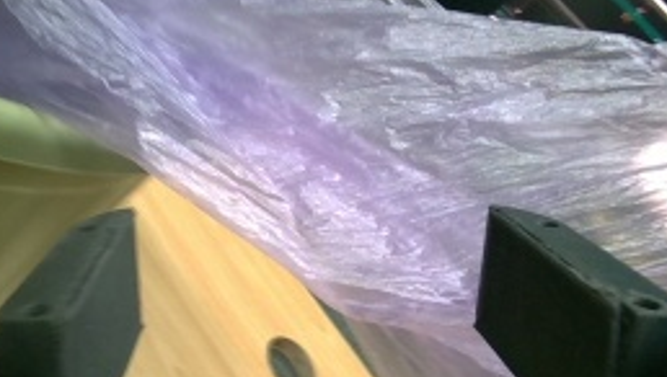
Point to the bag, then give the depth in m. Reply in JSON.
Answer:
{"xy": [489, 112], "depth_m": 0.120}

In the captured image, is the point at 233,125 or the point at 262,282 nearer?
the point at 233,125

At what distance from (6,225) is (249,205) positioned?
8.6 cm

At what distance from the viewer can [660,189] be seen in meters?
0.11

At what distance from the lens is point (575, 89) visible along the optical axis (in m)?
0.13

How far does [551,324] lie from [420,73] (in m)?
0.06

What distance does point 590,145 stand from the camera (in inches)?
4.66

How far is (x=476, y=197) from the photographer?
11.1cm

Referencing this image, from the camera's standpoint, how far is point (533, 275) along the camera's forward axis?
0.283 feet

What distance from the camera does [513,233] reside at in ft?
0.30

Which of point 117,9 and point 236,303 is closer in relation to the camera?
point 117,9

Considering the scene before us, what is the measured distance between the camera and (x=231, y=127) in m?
0.11

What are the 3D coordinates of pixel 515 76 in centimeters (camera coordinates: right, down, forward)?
(3.8, -2.4, 12.7)

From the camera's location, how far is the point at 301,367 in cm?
43.9

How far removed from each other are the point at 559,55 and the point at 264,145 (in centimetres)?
7.1

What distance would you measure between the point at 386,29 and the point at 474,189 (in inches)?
1.72

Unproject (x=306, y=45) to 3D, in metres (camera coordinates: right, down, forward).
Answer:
(-0.006, -0.032, 0.126)

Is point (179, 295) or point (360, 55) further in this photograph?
point (179, 295)
